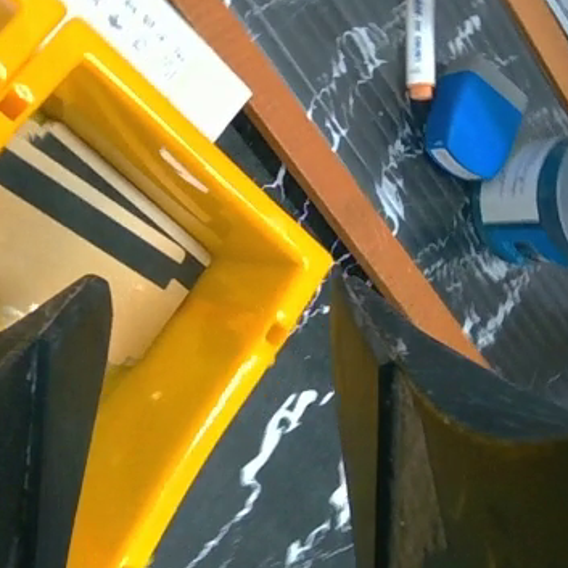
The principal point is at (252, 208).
**Find the pale black-striped card in the camera frame (x right, y down, z forward) and report its coordinates in centimetres.**
(-7.1, 0.4, 27.0)

